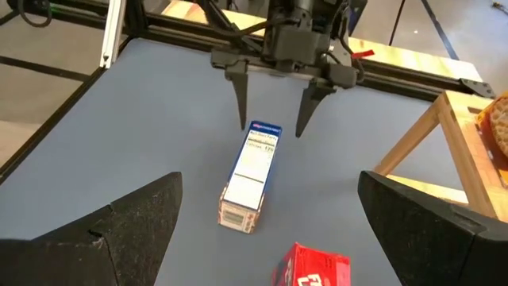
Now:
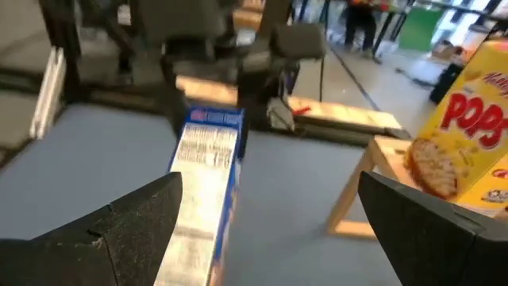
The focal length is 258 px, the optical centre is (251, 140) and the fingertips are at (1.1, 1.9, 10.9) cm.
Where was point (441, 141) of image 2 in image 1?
out of view
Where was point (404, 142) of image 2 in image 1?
[482, 99]
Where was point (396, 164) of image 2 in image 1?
[466, 124]
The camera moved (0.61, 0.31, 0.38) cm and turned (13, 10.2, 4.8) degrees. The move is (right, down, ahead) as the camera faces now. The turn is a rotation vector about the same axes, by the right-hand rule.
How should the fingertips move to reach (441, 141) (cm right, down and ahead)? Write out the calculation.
Same point in image 1: out of view, so can't triangulate
Depth by eye ≈ 21.3 cm
Right of the camera ≈ 16.0 cm
Down from the camera ≈ 0.1 cm
From the fingertips = (right, down, depth) - fingertips = (16.0, 0.1, 21.3) - (1.1, 1.9, 10.9) = (14.9, -1.8, 10.4) cm
Between the fingers? no
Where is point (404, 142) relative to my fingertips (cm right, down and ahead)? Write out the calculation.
Same point in image 1: (482, 99)
Lens distortion: small
Corrected for the turn = (482, 99) rotated by (-13, -10.2, -4.8) degrees = (406, 145)
Parallax in y = 145 - 142 = 3 px, too small to triangulate
Depth by eye ≈ 29.3 cm
Right of the camera ≈ 17.6 cm
Down from the camera ≈ 0.2 cm
From the fingertips = (right, down, depth) - fingertips = (17.6, 0.2, 29.3) - (1.1, 1.9, 10.9) = (16.5, -1.7, 18.4) cm
Between the fingers? no
